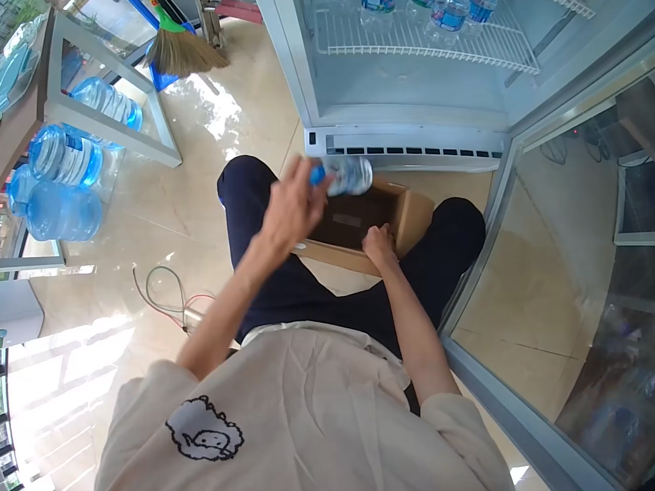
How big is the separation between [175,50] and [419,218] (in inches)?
49.70

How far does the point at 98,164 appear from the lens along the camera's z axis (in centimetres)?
105.3

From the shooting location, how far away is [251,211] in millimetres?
602

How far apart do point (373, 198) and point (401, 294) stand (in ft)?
2.031

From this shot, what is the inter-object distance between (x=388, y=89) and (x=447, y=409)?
702 mm

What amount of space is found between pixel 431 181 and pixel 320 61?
0.579m

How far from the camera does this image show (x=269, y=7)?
27.1cm

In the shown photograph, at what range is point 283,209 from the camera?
385mm

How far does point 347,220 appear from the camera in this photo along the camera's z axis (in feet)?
3.363

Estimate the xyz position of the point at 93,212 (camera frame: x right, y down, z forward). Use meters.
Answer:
(-1.066, -0.153, 1.004)

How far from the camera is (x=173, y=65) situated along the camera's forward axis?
101.8cm

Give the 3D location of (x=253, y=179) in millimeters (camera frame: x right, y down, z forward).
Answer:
(-157, -142, 599)

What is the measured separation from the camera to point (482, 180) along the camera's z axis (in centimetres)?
112.7

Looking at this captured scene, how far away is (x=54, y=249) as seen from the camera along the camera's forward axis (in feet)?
3.441

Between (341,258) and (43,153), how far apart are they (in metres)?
1.371

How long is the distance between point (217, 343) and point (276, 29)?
18.11 inches

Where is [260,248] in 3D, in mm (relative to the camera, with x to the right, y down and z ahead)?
(-94, 4, 403)

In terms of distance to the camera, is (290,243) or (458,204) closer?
(290,243)

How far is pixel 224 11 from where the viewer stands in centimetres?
73.8
